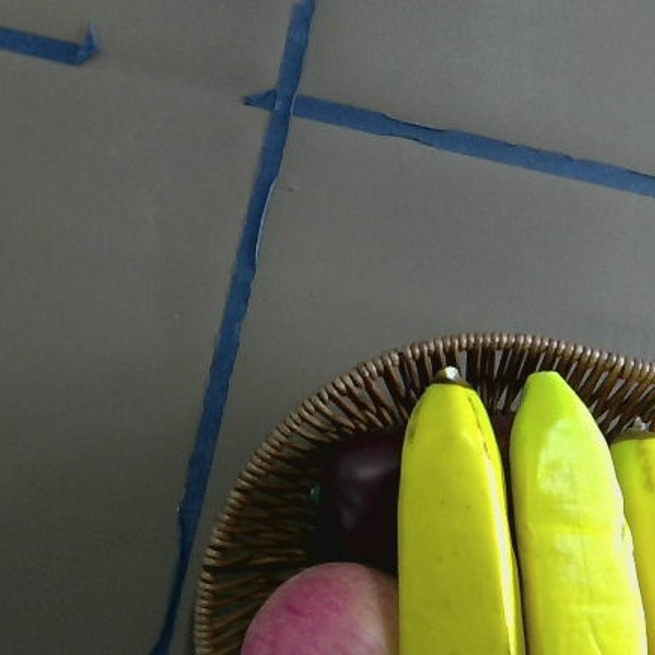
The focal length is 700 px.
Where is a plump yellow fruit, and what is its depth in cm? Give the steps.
Position in the image: (575, 550)
Endpoints: (518, 553), (631, 542)
Span in pixels = √((631 - 518)² + (553 - 542)²) = 114 px
Real span ≈ 3.5 cm
Depth = focal length × real span / span in pixels = 700 × 3.5 / 114 = 21.5 cm
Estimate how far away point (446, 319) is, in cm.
31.6
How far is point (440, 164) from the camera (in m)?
0.316
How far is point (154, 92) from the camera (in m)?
0.312
